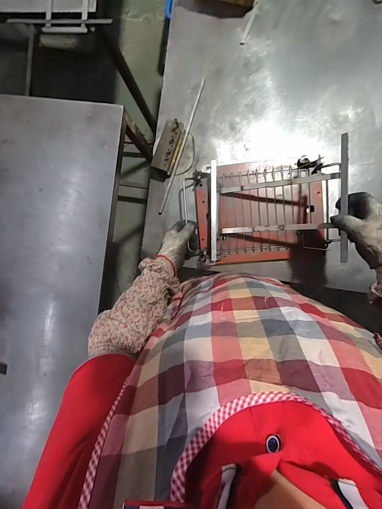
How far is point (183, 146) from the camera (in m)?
0.594
